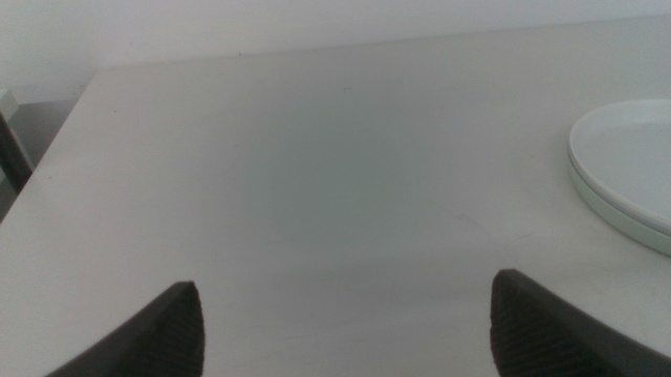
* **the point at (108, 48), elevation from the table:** 1.1 inches
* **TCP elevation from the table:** 4.9 inches
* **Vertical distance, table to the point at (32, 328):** 0.0 inches
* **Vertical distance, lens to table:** 8.7 inches
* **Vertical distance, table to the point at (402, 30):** 0.7 inches
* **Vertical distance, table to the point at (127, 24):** 2.2 inches
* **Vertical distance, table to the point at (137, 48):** 1.0 inches
